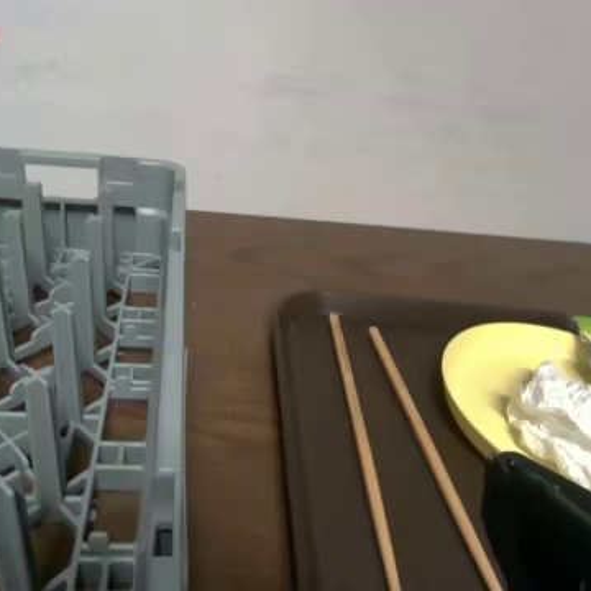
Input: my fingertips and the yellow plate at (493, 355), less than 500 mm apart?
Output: Yep
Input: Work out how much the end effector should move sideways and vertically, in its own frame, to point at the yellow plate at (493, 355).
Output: Right: 202 mm, down: 147 mm
